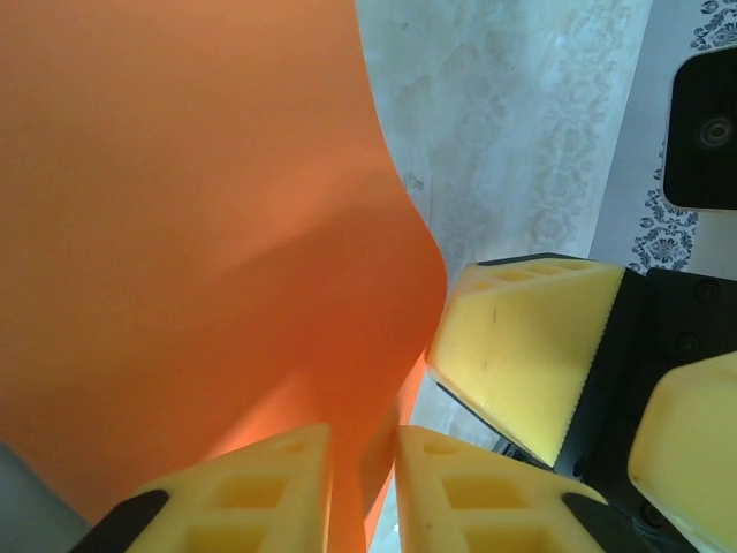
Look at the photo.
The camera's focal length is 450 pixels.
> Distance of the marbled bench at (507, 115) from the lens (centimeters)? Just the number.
19.5
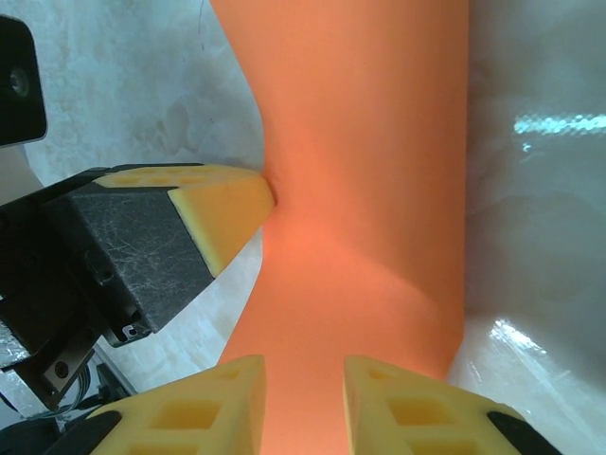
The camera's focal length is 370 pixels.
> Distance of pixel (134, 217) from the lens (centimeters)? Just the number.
11.9
